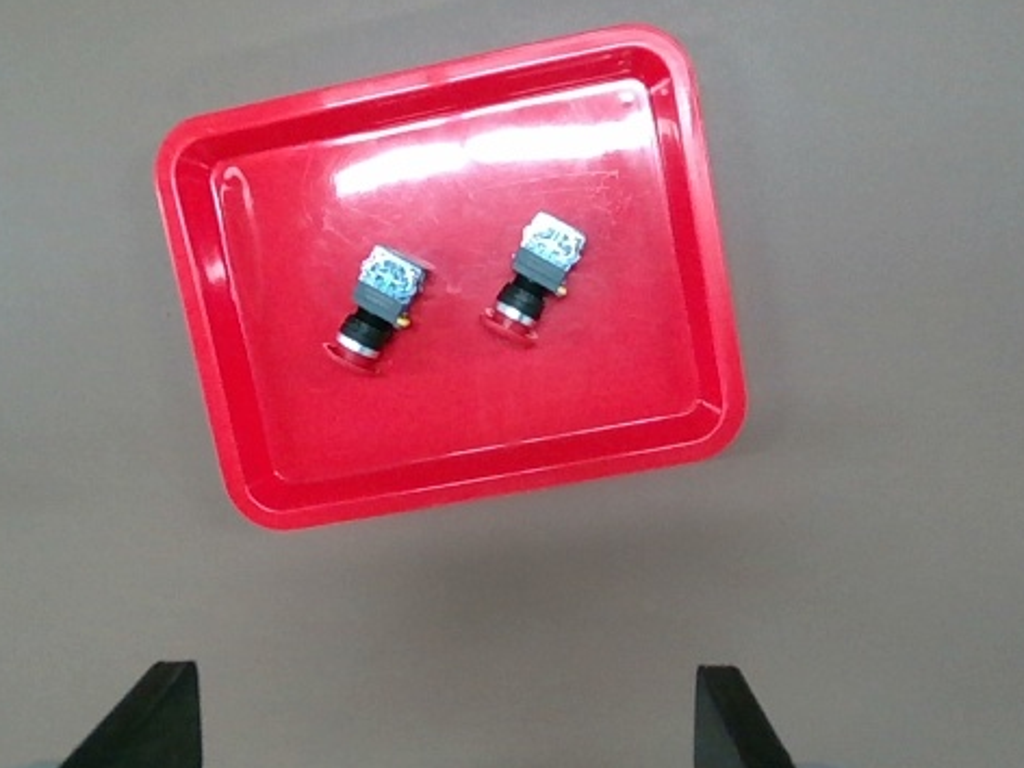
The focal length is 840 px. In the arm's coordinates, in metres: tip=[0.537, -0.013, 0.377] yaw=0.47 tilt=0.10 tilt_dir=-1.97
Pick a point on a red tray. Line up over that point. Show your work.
Red tray: at (432, 161)
Where the gripper would land: (532, 372)
Gap right in the picture ~ -0.060 m
Gap up in the picture ~ 0.135 m
Picture right, in the arm's axes = (cos(yaw), sin(yaw)) = (cos(0.47), sin(0.47)) = (0.892, 0.453)
Picture up, in the arm's axes = (-sin(yaw), cos(yaw)) = (-0.453, 0.892)
Move = gap right * picture right + gap up * picture up = -0.060 * (0.892, 0.453) + 0.135 * (-0.453, 0.892) = (-0.115, 0.093) m
Target = tip + move = (0.537, -0.013) + (-0.115, 0.093) = (0.422, 0.080) m
Distance to move = sqrt((-0.115)**2 + 0.093**2) = 0.148 m
Lined up already (within 0.02 m)? 0.148 >= 0.02, so no
